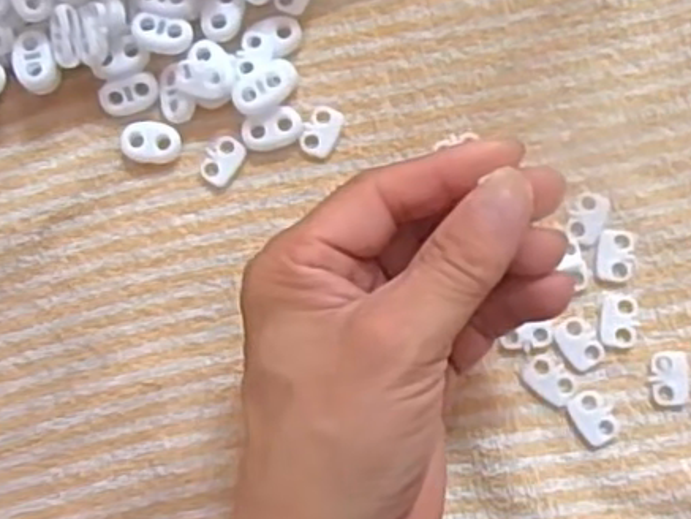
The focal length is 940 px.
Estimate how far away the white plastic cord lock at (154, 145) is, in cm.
35.1
